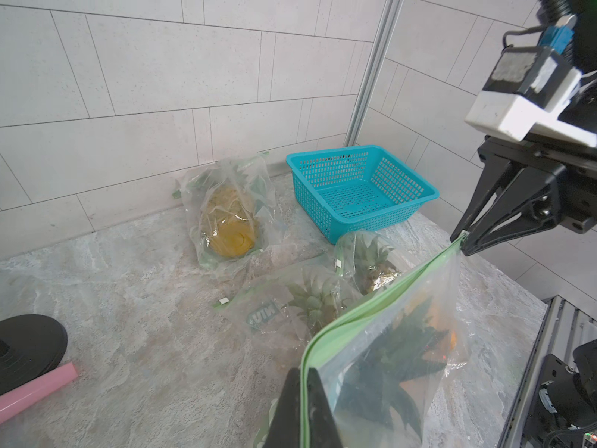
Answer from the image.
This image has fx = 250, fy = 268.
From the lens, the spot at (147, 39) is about 424 millimeters away.
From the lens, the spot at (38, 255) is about 441 millimeters away.
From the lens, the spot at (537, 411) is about 393 millimeters away.
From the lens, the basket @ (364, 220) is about 552 millimeters away.
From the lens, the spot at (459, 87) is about 638 millimeters away.
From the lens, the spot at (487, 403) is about 395 millimeters away.
